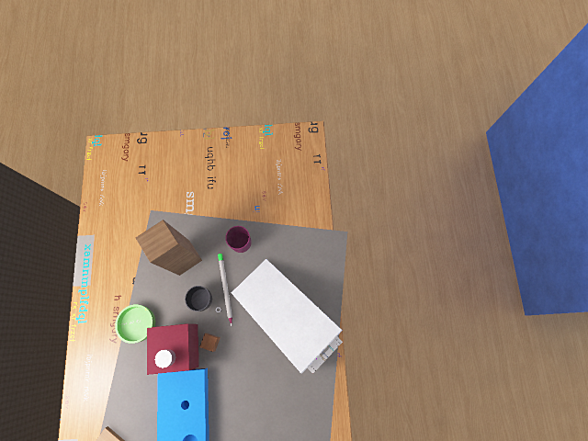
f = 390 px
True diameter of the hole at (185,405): 1.5 centimeters
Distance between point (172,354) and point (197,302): 11.8 centimeters
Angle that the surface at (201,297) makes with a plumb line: 90°
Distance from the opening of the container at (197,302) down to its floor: 3.0 centimeters
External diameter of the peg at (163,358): 2.8 centimeters
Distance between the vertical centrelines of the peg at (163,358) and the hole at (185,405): 8.4 centimeters
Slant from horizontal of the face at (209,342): 1°
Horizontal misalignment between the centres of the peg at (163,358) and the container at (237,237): 24.0 centimeters
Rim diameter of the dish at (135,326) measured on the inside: 6.3 centimeters
